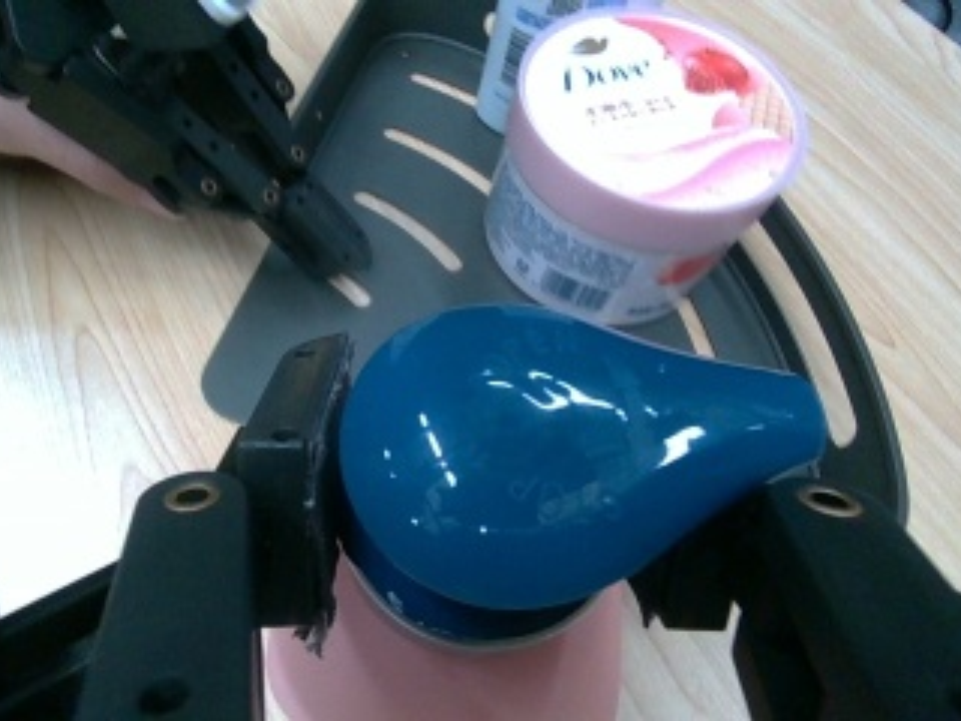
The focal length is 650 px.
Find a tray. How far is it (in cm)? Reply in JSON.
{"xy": [394, 133], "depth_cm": 29.4}
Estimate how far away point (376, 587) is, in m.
0.087
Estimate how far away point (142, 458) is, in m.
0.217
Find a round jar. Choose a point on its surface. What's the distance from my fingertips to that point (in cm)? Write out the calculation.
Where the fingertips would meet: at (455, 409), depth ≈ 11.2 cm
Round jar: at (656, 148), depth ≈ 20.2 cm
Ahead = object depth − fingertip depth = 20.2 − 11.2 = 9.0 cm
Right of the fingertips ≈ 7.0 cm
Down from the fingertips ≈ -7.4 cm
Straight-line distance = √(ahead² + right² + down²) = √(9.0² + 7.0² + (-7.4)²) = 13.6 cm
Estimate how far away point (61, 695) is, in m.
0.063
